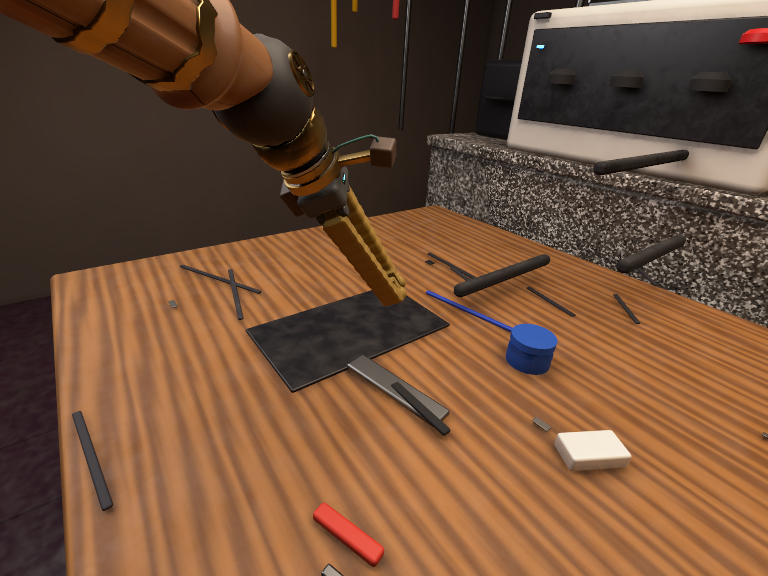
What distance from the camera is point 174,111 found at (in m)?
2.348

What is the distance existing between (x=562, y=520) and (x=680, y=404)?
0.365m

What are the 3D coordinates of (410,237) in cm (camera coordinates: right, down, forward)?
(9.1, -17.3, 135.4)

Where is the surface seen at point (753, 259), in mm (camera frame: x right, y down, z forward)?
(1039, -80, 1111)

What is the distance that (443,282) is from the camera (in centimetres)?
106.4

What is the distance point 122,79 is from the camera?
2146 millimetres

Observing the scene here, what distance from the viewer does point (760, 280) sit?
1.110 metres

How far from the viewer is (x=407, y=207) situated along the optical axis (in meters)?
3.794

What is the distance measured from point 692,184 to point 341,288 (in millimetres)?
1106

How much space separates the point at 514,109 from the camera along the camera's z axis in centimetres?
157.8

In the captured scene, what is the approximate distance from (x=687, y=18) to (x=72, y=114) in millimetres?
2674

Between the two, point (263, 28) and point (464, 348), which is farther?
point (263, 28)

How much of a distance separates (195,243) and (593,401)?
268.3 cm

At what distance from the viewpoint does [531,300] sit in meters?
1.000

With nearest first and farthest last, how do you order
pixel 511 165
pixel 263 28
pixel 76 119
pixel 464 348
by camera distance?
pixel 464 348 < pixel 511 165 < pixel 76 119 < pixel 263 28

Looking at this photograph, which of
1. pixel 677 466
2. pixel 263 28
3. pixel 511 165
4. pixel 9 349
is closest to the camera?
pixel 677 466

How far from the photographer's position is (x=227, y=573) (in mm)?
425

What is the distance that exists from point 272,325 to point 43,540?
105.3 cm

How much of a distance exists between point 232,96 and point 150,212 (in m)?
2.582

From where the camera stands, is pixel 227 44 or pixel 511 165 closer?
pixel 227 44

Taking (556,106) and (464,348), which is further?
(556,106)

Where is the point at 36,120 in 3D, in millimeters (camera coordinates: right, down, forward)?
(-1765, -851, 2007)

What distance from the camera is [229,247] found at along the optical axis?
1200 millimetres
